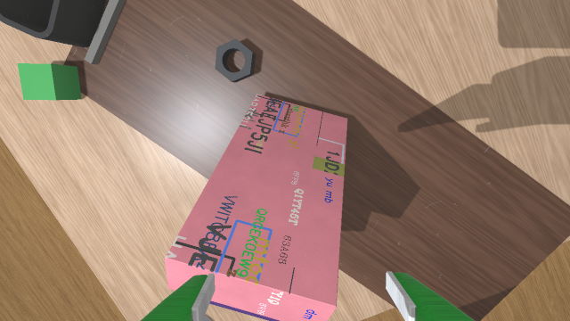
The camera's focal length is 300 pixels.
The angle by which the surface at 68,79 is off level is 90 degrees.
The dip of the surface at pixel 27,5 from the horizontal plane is 90 degrees.
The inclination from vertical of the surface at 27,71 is 90 degrees.
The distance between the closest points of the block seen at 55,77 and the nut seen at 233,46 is 17.2cm.
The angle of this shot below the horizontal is 77 degrees.
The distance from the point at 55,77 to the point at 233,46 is 19.6cm.
